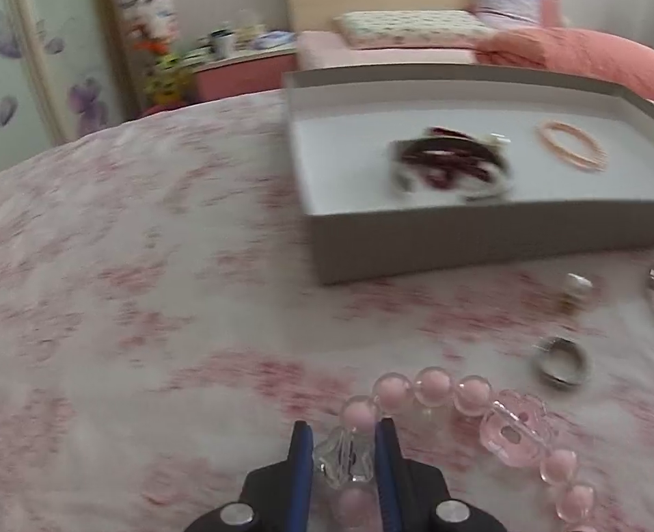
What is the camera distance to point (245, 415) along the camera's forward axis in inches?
5.31

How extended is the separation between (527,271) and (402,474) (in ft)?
0.41

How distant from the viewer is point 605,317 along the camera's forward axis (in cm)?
15.3

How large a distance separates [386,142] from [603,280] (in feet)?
0.53

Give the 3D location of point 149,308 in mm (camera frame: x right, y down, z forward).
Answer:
(-80, 17, 177)

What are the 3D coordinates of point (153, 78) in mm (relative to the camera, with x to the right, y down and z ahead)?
(-849, -953, 1808)

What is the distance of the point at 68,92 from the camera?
4.289ft

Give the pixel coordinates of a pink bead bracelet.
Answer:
(473, 395)

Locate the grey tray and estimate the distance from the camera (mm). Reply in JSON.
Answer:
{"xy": [517, 231], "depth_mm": 166}

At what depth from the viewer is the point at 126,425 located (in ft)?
0.44

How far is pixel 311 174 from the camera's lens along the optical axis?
24.6cm

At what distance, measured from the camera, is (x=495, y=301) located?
0.539ft

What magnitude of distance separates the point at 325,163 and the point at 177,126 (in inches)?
6.77

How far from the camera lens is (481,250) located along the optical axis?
0.17m

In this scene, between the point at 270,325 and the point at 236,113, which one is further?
the point at 236,113

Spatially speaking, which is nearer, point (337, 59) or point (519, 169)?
point (519, 169)

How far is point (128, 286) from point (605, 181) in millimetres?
294

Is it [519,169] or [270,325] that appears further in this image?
[519,169]

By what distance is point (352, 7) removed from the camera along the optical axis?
1.85 meters

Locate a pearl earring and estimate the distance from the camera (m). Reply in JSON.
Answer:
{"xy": [575, 289], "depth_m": 0.156}

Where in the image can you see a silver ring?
(562, 361)
